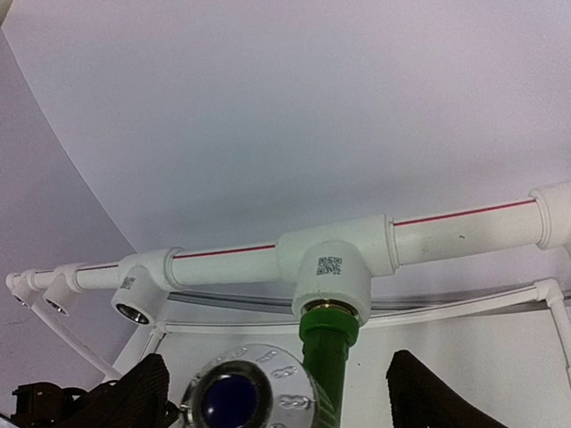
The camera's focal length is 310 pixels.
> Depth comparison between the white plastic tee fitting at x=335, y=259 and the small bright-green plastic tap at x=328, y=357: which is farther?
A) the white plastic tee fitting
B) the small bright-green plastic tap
A
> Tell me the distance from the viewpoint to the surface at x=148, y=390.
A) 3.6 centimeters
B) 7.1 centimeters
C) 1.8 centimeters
B
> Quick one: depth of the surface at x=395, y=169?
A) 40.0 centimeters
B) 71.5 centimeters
A
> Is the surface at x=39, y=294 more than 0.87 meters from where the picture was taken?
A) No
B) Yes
A
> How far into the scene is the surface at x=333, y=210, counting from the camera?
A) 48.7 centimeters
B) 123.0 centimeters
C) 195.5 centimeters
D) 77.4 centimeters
A
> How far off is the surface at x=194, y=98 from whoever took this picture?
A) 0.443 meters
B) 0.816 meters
A
